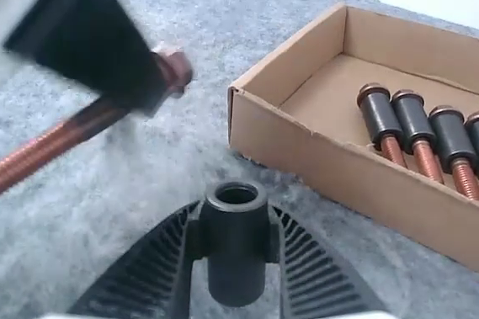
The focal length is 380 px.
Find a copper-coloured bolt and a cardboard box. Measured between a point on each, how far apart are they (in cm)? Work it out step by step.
Copper-coloured bolt: at (381, 122), depth ≈ 22.4 cm
Cardboard box: at (303, 94), depth ≈ 26.7 cm
Gap in the image plane ≈ 4.6 cm
Depth gap = 26.7 - 22.4 = 4.3 cm
Distance = √(gap in the image plane² + depth gap²) = √(4.6² + 4.3²) = 6.3 cm
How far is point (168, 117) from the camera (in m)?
0.237
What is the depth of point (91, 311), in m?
0.075
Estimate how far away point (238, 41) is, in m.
0.329
